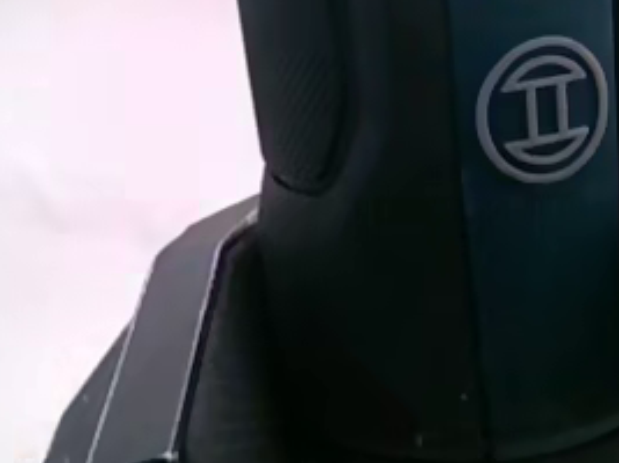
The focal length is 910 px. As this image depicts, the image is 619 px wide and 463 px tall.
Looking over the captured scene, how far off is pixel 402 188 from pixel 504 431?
0.023 m

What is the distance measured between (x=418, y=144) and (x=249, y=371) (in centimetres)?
2.5

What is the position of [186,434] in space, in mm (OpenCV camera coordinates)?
(-8, 14, 63)

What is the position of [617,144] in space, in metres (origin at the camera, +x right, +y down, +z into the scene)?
(0.024, -0.007, 0.070)

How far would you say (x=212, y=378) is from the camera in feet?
0.228

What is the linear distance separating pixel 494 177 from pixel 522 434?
2.3 centimetres

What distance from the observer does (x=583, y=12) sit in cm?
6.5

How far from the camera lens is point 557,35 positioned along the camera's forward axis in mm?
65

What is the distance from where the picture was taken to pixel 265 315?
0.084 metres

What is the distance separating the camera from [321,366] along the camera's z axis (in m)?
0.079

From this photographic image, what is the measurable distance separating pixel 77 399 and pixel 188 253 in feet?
0.055

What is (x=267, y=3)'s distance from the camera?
71 mm

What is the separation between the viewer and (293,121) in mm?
73

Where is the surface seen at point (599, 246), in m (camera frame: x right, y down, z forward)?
(0.023, 0.001, 0.072)

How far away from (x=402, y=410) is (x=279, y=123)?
26 mm

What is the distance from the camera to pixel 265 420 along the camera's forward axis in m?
0.080

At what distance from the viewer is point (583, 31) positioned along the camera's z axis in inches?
2.59
